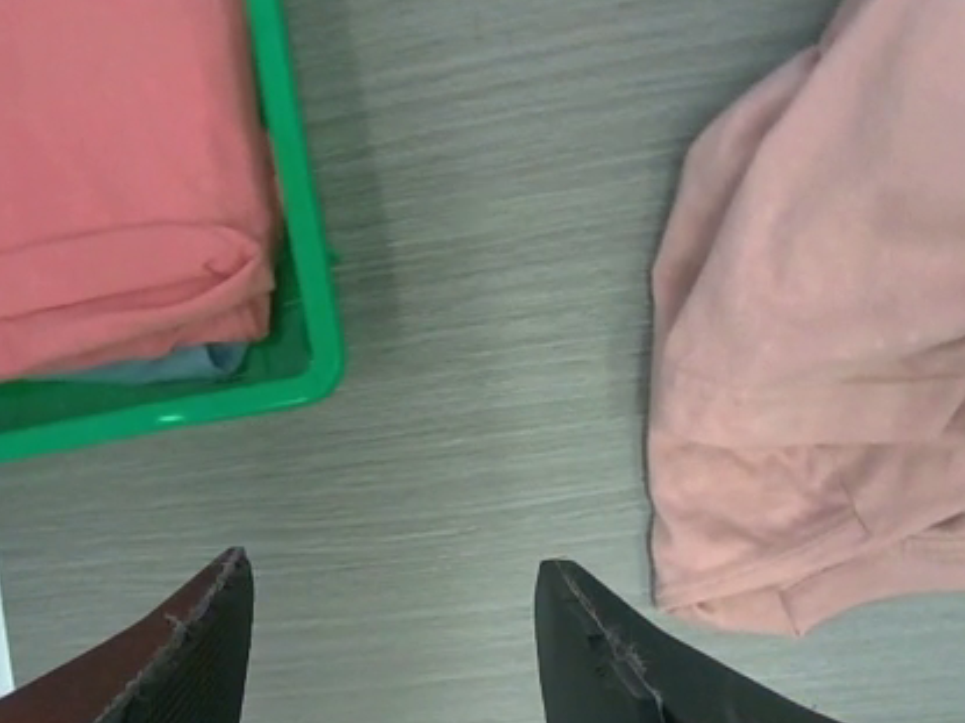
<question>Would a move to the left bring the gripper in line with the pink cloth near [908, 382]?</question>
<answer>No</answer>
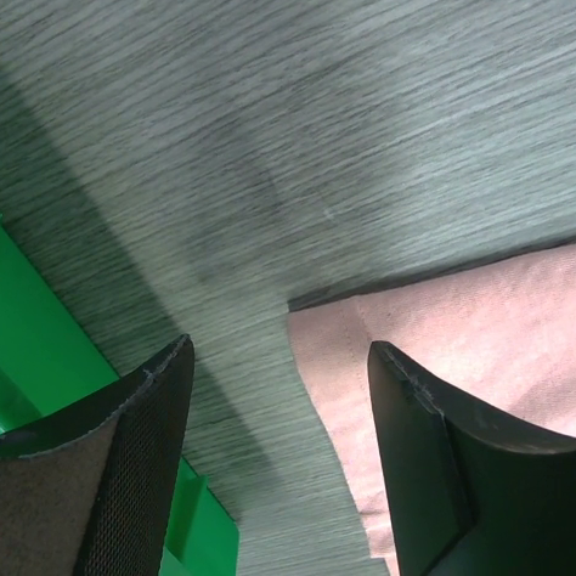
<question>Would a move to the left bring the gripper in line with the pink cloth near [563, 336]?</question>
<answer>No</answer>
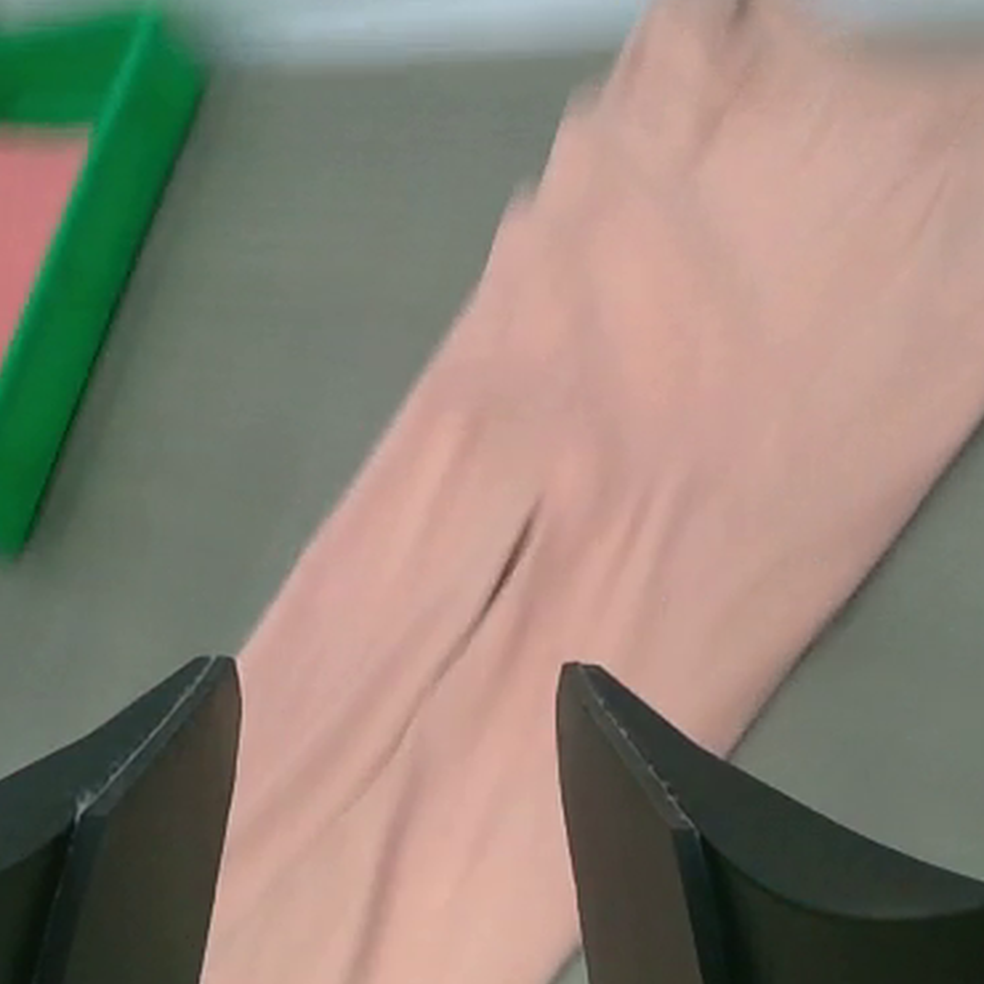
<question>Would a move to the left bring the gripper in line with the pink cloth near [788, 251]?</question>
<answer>No</answer>
